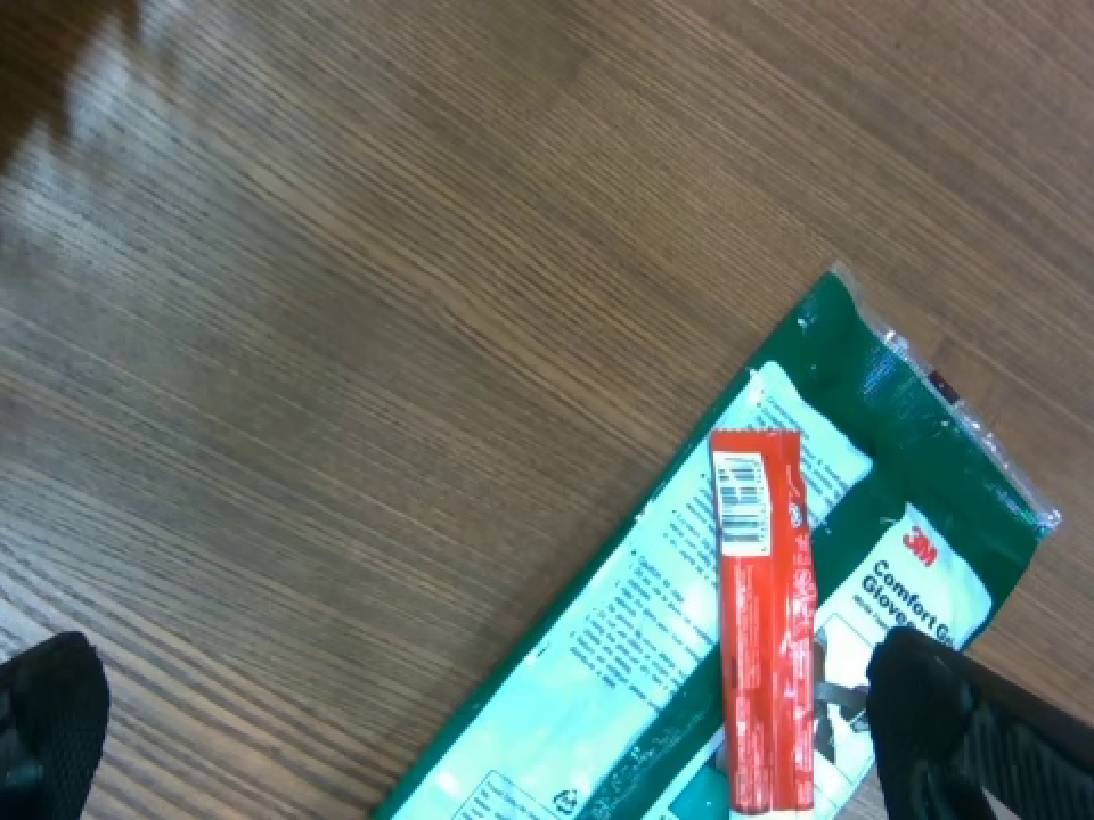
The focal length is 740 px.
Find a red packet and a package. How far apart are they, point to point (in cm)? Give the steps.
Red packet: at (766, 566), depth ~ 22.8 cm
Package: at (584, 739), depth ~ 23.2 cm
Gap across the image ~ 7.9 cm
Depth gap = 23.2 - 22.8 = 0.4 cm
Straight-line distance = sqrt(gap across the image**2 + depth gap**2) = sqrt(7.9**2 + 0.4**2) = 7.9 cm
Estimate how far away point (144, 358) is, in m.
0.213
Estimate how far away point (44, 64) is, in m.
0.206
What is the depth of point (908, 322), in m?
0.266
